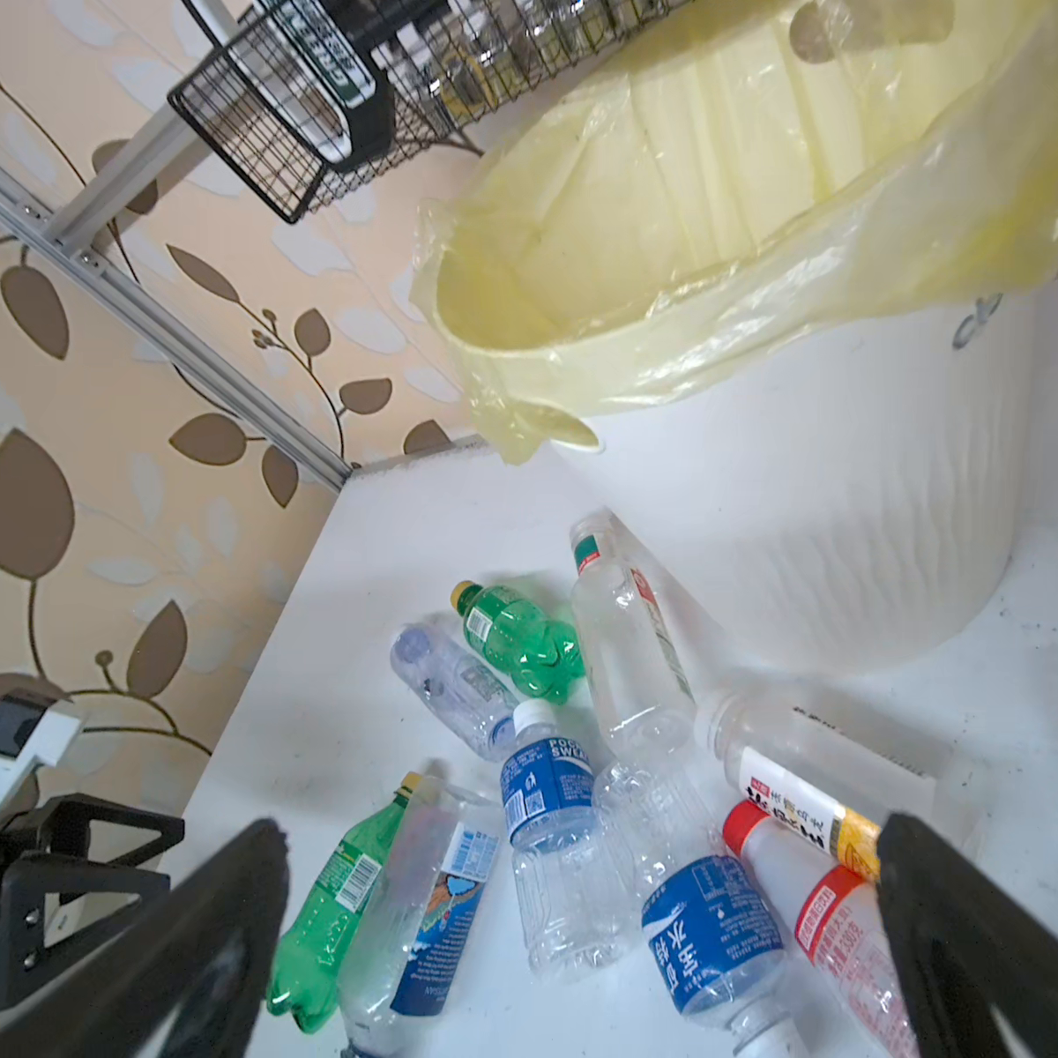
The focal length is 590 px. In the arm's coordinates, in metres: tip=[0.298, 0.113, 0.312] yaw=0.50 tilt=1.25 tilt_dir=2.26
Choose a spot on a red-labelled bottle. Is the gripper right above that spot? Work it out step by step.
Red-labelled bottle: pixel (824, 905)
Going straight down, the gripper lands at: (865, 998)
Gap right in the image: about -0.009 m
Gap up in the image: about 0.035 m
Image right, in the arm's axes = (cos(yaw), sin(yaw)) = (cos(0.50), sin(0.50)) = (0.878, 0.479)
Image up, in the arm's axes = (-sin(yaw), cos(yaw)) = (-0.479, 0.878)
Move = gap right * image right + gap up * image up = -0.009 * (0.878, 0.479) + 0.035 * (-0.479, 0.878) = (-0.025, 0.026) m
Goal = tip + move = (0.298, 0.113) + (-0.025, 0.026) = (0.273, 0.139) m
Distance to move = sqrt((-0.025)^2 + 0.026^2) = 0.036 m
Lined up (within 0.02 m)? 0.036 >= 0.02, so no
